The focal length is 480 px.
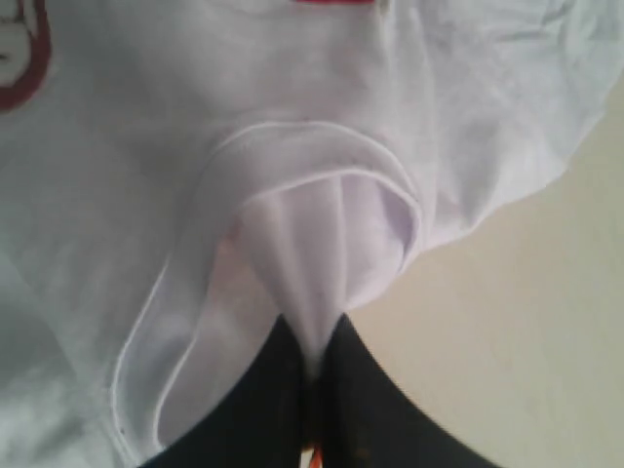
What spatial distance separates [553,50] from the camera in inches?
10.82

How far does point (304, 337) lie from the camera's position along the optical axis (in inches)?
3.99

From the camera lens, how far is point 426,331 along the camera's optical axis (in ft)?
0.856

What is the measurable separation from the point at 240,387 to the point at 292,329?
0.024 m

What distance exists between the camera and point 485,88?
0.262 metres

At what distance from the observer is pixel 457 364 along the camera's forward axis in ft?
0.863

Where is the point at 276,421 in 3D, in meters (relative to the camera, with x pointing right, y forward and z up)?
(-0.005, 0.072, -0.031)

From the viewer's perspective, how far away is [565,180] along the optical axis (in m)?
0.281

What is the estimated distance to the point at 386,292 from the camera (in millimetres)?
258

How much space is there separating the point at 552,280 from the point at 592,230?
39mm

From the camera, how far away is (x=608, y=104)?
11.34 inches

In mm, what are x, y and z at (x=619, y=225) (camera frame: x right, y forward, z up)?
(182, 286, -6)

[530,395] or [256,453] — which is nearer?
[256,453]

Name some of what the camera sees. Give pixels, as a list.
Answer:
- collar fabric [312, 245]

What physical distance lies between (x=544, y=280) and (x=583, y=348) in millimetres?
46

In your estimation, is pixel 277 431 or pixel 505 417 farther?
pixel 505 417

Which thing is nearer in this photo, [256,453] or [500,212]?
[256,453]

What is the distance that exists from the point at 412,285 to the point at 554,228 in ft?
0.300
